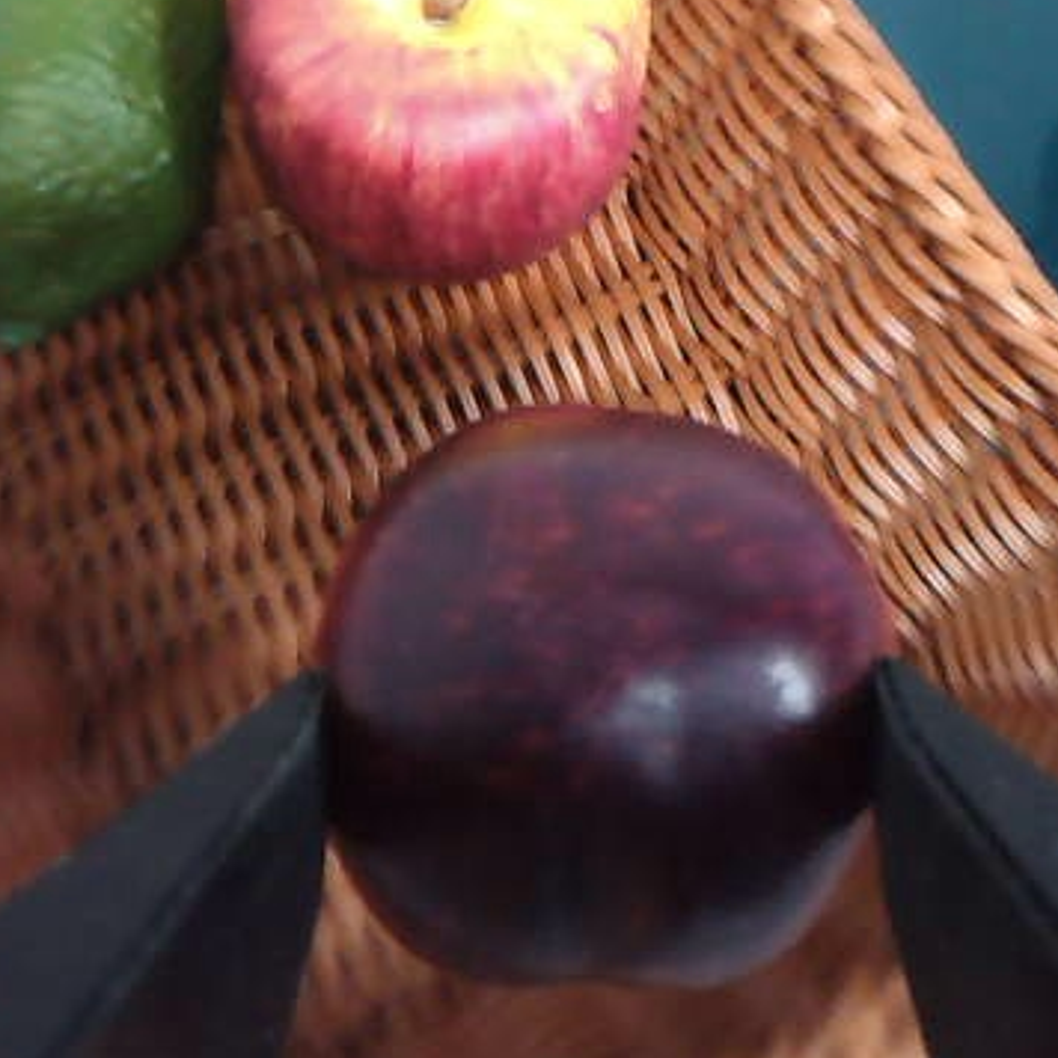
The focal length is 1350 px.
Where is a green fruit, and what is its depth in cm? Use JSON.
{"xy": [37, 84], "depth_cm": 20.9}
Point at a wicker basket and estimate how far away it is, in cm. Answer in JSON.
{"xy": [881, 304], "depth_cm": 23.0}
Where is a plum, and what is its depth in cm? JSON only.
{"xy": [604, 687], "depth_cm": 10.7}
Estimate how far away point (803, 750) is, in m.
0.110
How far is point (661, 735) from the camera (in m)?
0.107
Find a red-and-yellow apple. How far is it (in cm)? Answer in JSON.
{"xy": [441, 43], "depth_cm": 20.7}
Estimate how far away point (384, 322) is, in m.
0.257
